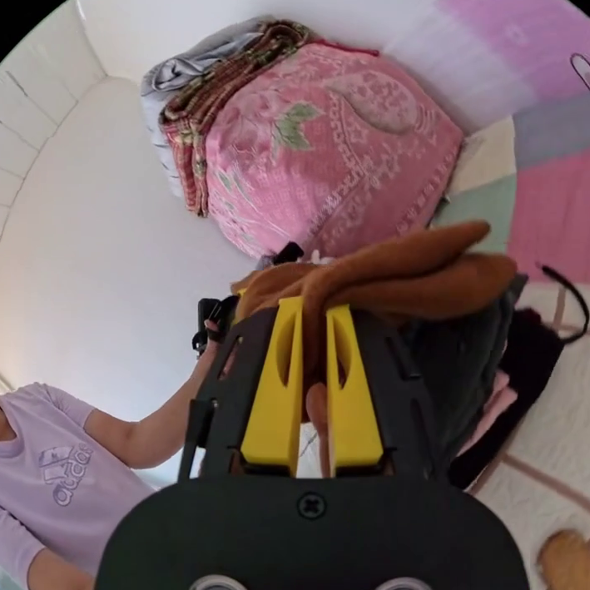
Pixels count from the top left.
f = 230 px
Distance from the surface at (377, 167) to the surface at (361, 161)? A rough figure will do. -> approx. 0.04 meters
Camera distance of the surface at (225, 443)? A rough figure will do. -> approx. 0.06 meters
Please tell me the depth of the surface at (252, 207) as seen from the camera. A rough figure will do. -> approx. 0.56 meters
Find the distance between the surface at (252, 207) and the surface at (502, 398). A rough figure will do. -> approx. 0.59 meters
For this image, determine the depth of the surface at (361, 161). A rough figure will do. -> approx. 0.43 meters
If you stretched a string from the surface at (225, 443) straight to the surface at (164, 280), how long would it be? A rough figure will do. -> approx. 1.30 meters
